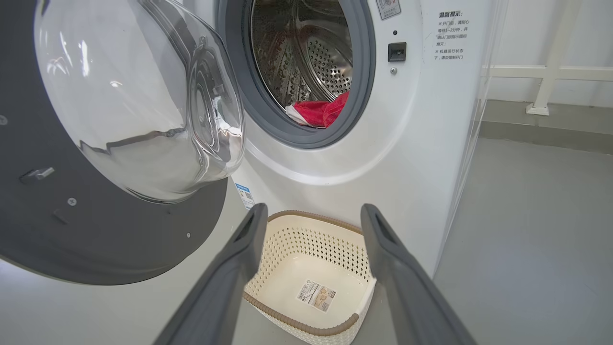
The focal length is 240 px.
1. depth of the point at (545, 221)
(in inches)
21.9 inches, roughly.
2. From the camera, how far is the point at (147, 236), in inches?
The camera is 11.1 inches from the point at (147, 236).
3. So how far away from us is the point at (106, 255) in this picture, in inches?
9.1 inches from the camera.
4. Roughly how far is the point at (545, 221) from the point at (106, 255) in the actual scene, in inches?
roughly 33.5 inches
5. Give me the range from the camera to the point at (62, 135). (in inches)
7.5 inches from the camera.
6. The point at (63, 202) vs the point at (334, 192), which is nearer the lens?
The point at (63, 202), by the look of it.
